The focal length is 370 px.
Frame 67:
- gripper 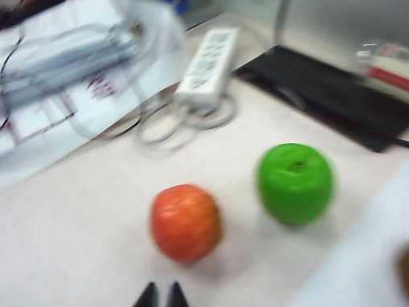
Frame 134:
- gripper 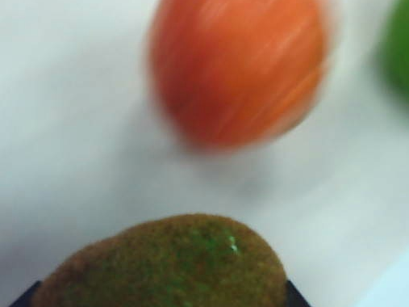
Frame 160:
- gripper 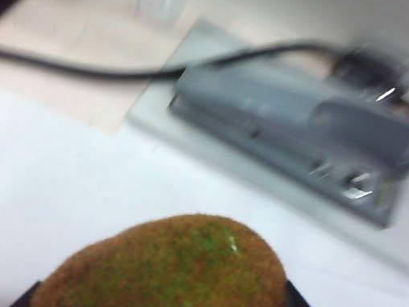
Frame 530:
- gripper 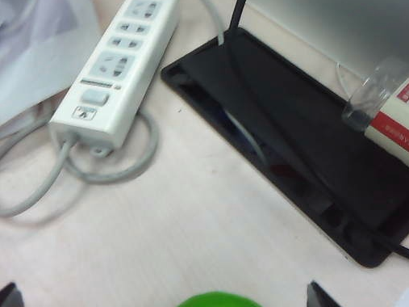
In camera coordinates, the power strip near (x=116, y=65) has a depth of 33.6 centimeters.
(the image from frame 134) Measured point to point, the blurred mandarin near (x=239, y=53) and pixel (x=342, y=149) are 10.0 centimeters apart.
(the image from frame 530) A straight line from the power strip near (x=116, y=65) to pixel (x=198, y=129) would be 9.7 centimeters long.
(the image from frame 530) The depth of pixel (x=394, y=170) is 30.1 centimeters.
